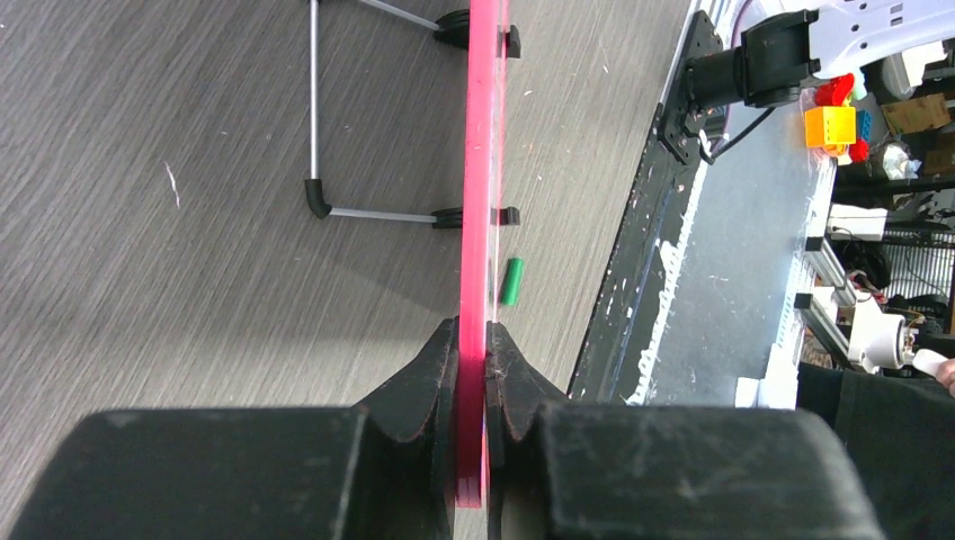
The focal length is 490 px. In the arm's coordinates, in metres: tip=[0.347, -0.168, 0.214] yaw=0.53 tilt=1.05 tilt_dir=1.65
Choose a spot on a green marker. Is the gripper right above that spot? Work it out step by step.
Green marker: pixel (515, 264)
Going straight down, the gripper lands at: (281, 306)
Offset right in the picture ≈ 0.196 m
Offset up in the picture ≈ 0.032 m
Picture right, in the arm's axes = (cos(yaw), sin(yaw)) = (cos(0.53), sin(0.53)) = (0.863, 0.506)
Picture up, in the arm's axes = (-sin(yaw), cos(yaw)) = (-0.506, 0.863)
Move = offset right * picture right + offset up * picture up = 0.196 * (0.863, 0.506) + 0.032 * (-0.506, 0.863) = (0.153, 0.127) m
New position = tip + move = (0.347, -0.168) + (0.153, 0.127) = (0.500, -0.041) m
Length of the move = sqrt(0.153^2 + 0.127^2) = 0.199 m
Lined up (within 0.02 m)? 0.199 >= 0.02, so no
